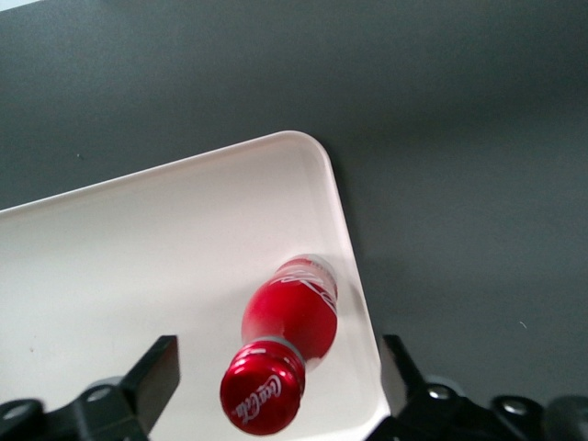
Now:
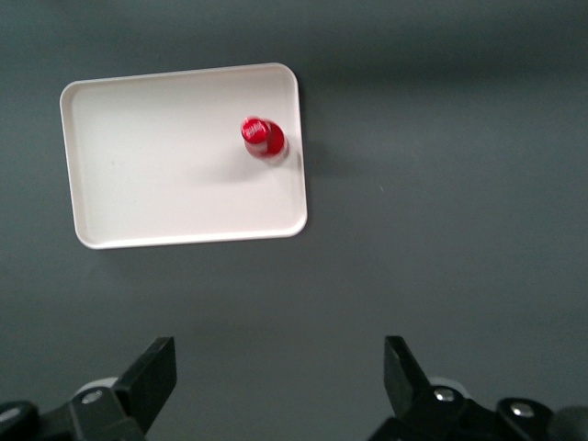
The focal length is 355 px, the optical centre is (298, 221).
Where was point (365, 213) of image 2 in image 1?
[498, 373]
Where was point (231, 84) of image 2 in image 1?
[212, 181]
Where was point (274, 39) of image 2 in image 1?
[273, 89]
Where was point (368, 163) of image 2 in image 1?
[487, 278]
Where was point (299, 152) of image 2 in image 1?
[353, 284]
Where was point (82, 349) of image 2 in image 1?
out of view
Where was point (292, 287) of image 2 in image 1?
out of view
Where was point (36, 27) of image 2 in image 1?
out of view
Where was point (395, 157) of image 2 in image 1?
[536, 259]
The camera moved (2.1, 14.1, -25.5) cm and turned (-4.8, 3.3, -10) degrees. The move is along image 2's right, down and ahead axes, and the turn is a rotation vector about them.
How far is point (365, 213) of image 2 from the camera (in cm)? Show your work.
Same point in image 1: (498, 373)
Lens distortion: small
With the camera's turn undone = (498, 373) rotated by (4.8, -3.3, 10) degrees = (441, 364)
Parallax in y = 364 - 213 = 151 px
Pixels from centre = 364 - 221 = 143 px
Depth = (focal length * move down - pixels from centre * move ahead) / parallax = (355 * 14.1 - 143 * (-25.5)) / 151 = (5005.5 - (-3646.5)) / 151 = 8652 / 151 = 57.3 cm
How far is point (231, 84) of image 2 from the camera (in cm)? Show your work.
Same point in image 1: (212, 181)
Lens distortion: small
With the camera's turn undone = (212, 181) rotated by (4.8, -3.3, 10) degrees = (200, 133)
Parallax in y = 133 - 84 = 49 px
Pixels from centre = 133 - 221 = -88 px
Depth = (focal length * move down - pixels from centre * move ahead) / parallax = (355 * 14.1 - (-88) * (-25.5)) / 49 = (5005.5 - 2244) / 49 = 2761.5 / 49 = 56.4 cm
